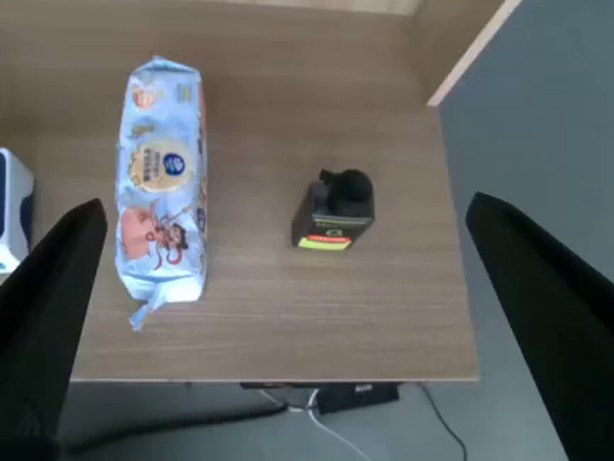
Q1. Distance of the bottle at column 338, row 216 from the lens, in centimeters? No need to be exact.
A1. It's about 43 cm away.

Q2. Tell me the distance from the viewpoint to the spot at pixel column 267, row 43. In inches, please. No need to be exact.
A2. Somewhere near 25 in.

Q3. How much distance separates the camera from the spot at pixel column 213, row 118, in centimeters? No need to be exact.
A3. 58 cm.

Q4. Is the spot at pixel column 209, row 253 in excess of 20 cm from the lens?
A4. Yes.

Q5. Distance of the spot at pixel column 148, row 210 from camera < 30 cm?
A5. No.

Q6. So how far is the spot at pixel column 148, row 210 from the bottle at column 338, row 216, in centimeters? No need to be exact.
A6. Close to 17 cm.

